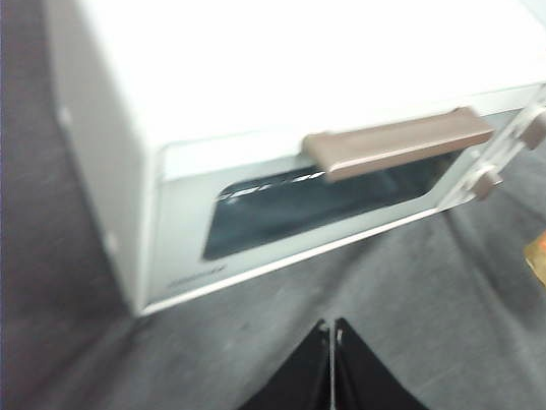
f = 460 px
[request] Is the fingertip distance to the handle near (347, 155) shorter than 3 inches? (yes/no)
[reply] No.
